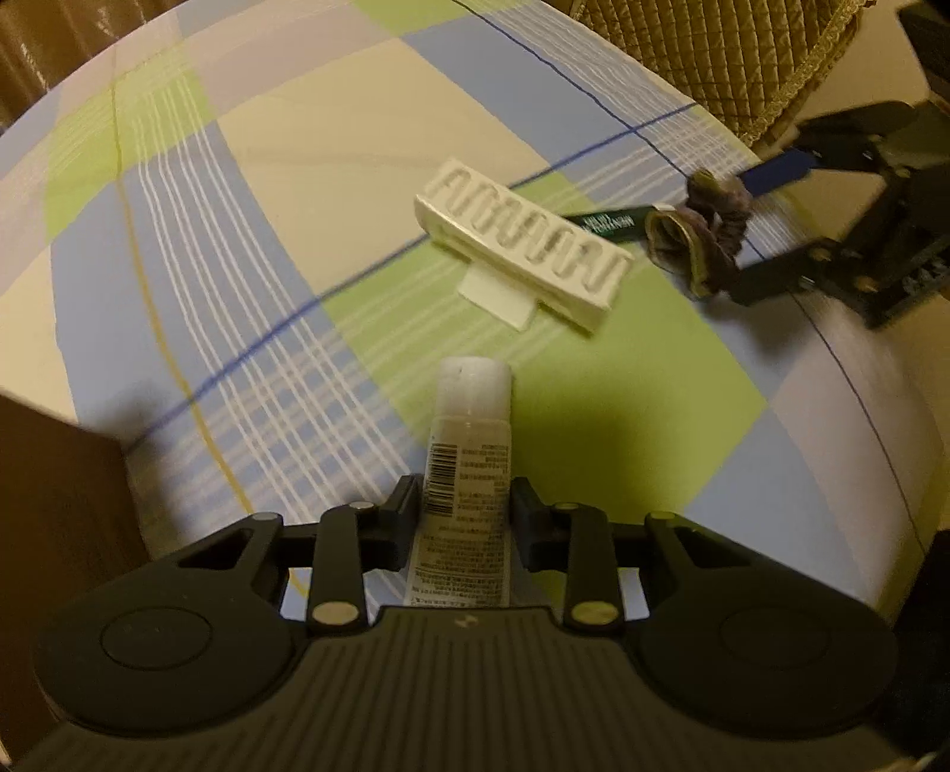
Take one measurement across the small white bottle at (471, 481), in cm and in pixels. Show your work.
Physical span ≈ 2.7 cm
Edges: (425, 480), (509, 483)
Apparent span = √((509 - 425)² + (483 - 480)²) = 84 px
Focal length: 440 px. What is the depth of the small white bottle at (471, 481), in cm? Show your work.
Depth = focal length × physical span / apparent span = 440 × 2.7 / 84 = 14.1 cm
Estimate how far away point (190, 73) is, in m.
0.23
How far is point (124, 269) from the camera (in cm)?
18.1
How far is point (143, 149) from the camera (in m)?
0.21
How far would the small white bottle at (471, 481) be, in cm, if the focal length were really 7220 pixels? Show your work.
Depth = focal length × physical span / apparent span = 7220 × 2.7 / 84 = 232.1 cm
